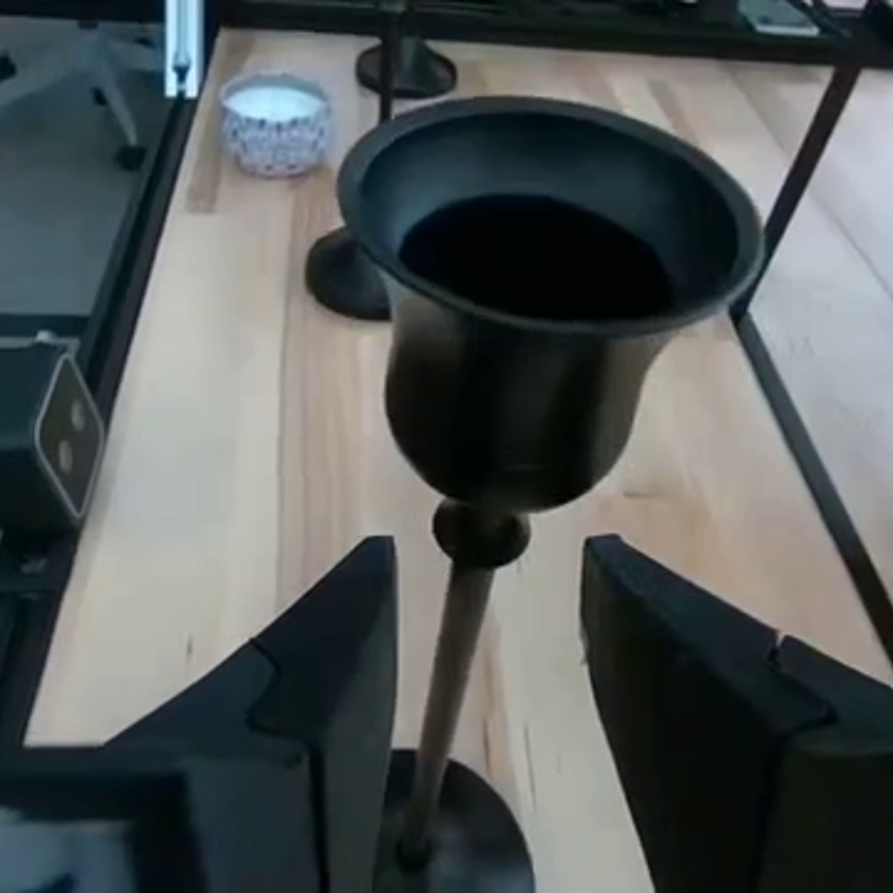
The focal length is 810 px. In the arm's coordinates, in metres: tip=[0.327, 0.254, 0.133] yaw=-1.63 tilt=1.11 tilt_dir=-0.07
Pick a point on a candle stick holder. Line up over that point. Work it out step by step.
Candle stick holder: at (534, 323)
Going straight down, the gripper lands at: (510, 585)
Gap right in the image ≈ -0.004 m
Gap up in the image ≈ -0.014 m (measured parallel to the ground, though from here the point appears above the landing spot)
Image right, in the arm's axes = (cos(yaw), sin(yaw)) = (cos(-1.63), sin(-1.63)) = (-0.059, -0.998)
Image up, in the arm's axes = (-sin(yaw), cos(yaw)) = (0.998, -0.059)
Move = gap right × image right + gap up × image up = -0.004 × (-0.059, -0.998) + (-0.014) × (0.998, -0.059) = (-0.014, 0.005) m
Target = tip + move = (0.327, 0.254) + (-0.014, 0.005) = (0.313, 0.259) m
Length of the move = √((-0.014)² + 0.005²) = 0.015 m
Lined up before moving (within 0.02 m)? 0.015 < 0.02, so yes
